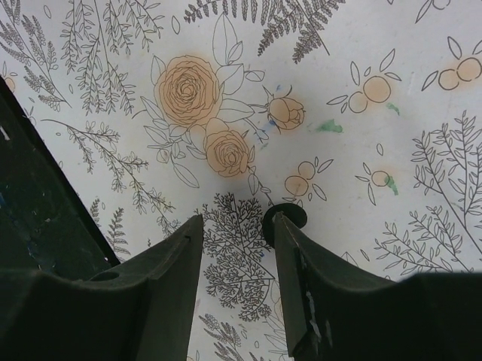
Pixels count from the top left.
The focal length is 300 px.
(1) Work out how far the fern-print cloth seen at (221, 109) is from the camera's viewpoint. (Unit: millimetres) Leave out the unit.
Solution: 163
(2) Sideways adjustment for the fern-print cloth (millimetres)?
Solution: 10 to the left
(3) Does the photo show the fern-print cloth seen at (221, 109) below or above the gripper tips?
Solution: above
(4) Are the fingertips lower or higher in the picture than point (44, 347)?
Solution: higher
